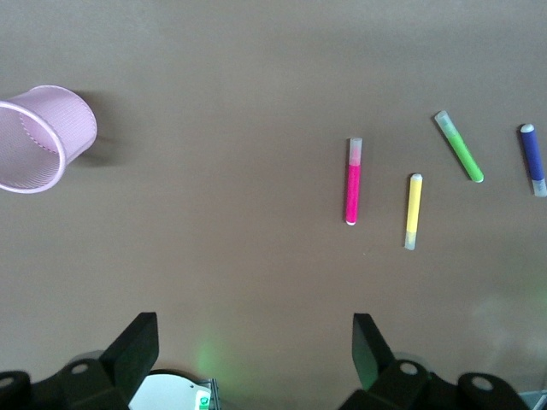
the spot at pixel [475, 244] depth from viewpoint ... 558 millimetres
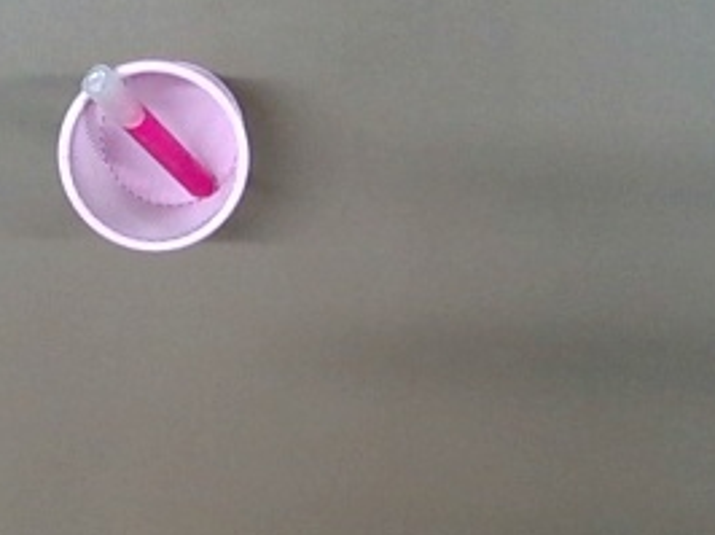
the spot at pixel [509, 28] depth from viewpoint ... 582 millimetres
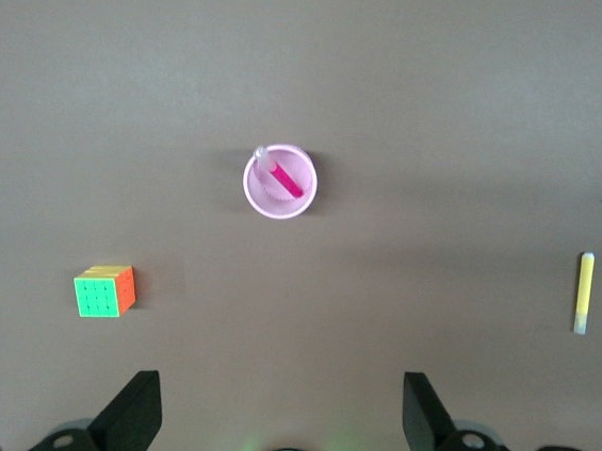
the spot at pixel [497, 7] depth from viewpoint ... 539 millimetres
